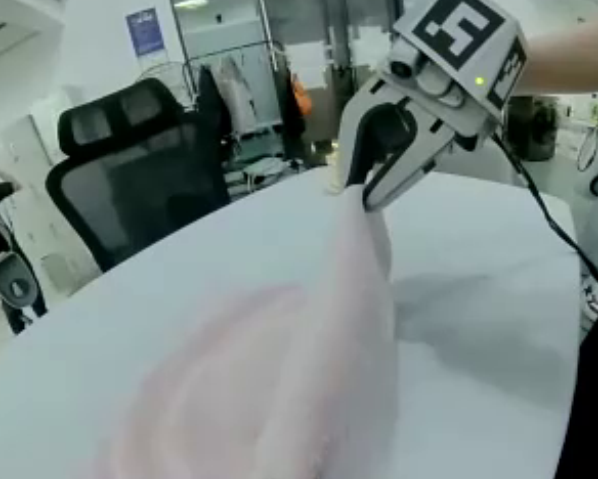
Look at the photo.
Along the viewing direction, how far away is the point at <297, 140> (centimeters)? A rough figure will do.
Approximately 393 centimeters.
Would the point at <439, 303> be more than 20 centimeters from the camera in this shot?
Yes.
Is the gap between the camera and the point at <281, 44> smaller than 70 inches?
No.
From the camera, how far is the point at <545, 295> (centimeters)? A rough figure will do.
Approximately 29 centimeters.
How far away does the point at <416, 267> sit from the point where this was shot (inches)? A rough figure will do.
Approximately 15 inches.
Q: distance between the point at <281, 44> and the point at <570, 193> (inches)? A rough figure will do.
Approximately 139 inches.
